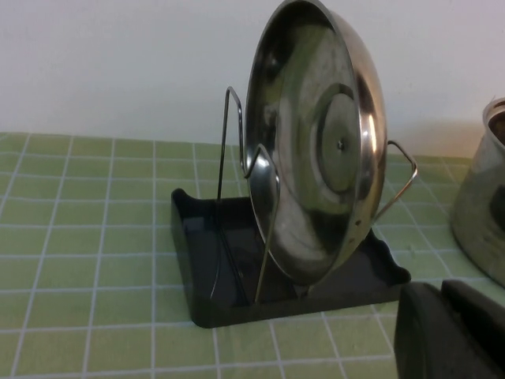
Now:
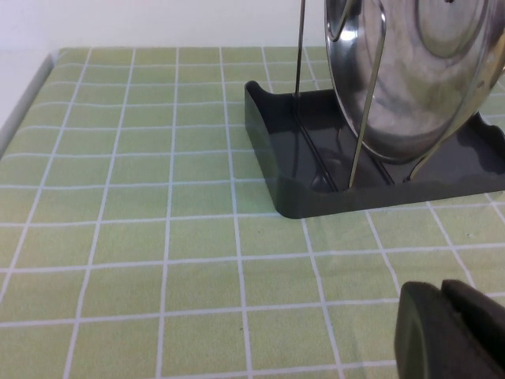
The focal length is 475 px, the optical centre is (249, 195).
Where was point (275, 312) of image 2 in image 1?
out of view
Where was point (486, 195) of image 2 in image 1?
[372, 306]
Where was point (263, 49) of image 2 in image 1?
[193, 145]
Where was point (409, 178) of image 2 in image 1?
[306, 294]
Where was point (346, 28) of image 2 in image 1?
[260, 157]
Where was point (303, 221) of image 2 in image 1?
[214, 331]
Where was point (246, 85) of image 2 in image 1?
[173, 193]
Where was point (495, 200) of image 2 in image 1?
[378, 312]
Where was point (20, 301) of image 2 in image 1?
out of view
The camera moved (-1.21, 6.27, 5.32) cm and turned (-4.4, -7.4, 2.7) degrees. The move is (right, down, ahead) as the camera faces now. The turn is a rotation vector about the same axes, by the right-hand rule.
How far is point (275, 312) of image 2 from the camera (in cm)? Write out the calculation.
Same point in image 1: out of view, so can't triangulate
Estimated depth: about 28.9 cm
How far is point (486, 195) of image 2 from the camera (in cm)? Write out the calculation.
Same point in image 1: (372, 306)
Lens distortion: small
With the camera's turn undone = (372, 306) rotated by (4.4, 7.4, -2.7) degrees = (442, 265)
Shift in y = 265 - 195 = 70 px
Pixels from centre = 265 - 195 = 70 px
Depth = (focal length * move down - pixels from centre * move ahead) / shift = (475 * 6.27 - 70 * 5.32) / 70 = (2978.25 - 372.4) / 70 = 2605.85 / 70 = 37.2 cm
